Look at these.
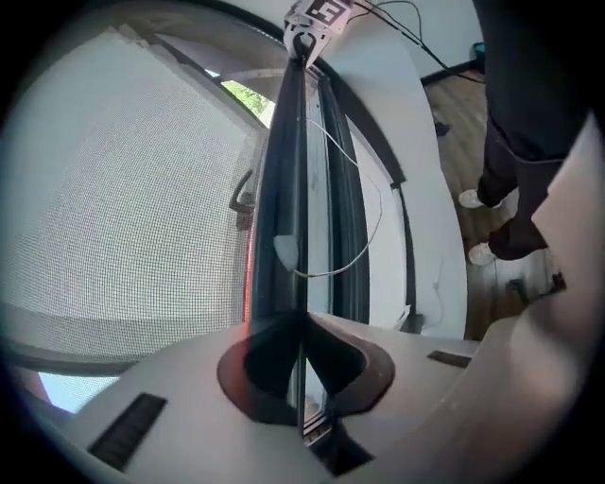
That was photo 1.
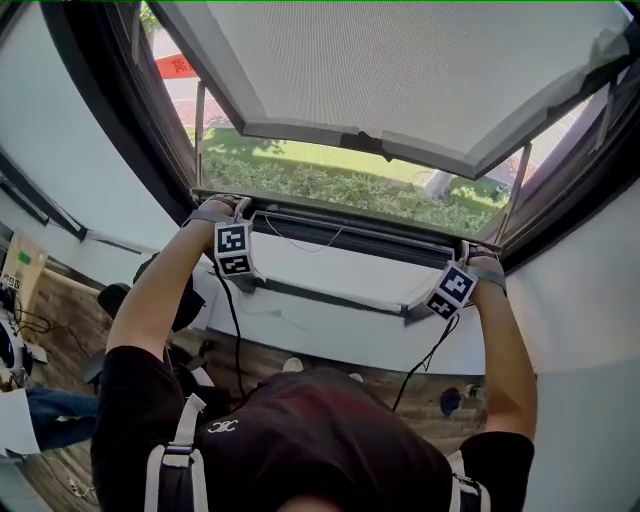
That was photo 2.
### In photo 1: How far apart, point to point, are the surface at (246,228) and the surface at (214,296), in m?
Approx. 0.211 metres.

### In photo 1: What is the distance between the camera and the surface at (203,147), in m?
Approx. 0.316 metres.

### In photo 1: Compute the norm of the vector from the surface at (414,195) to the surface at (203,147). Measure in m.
Approx. 1.141 metres.

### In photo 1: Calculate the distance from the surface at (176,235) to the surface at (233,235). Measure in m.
Approx. 0.156 metres.

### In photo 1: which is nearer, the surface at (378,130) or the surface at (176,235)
The surface at (176,235).

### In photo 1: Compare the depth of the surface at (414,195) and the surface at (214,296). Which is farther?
The surface at (414,195).

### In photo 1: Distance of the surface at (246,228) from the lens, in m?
Approx. 0.408 metres.

